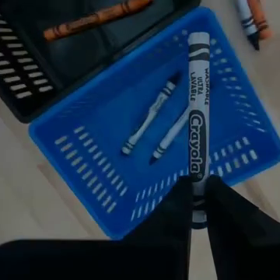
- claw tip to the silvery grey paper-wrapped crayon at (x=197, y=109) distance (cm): 3.3
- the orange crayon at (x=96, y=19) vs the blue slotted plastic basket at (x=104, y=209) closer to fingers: blue slotted plastic basket
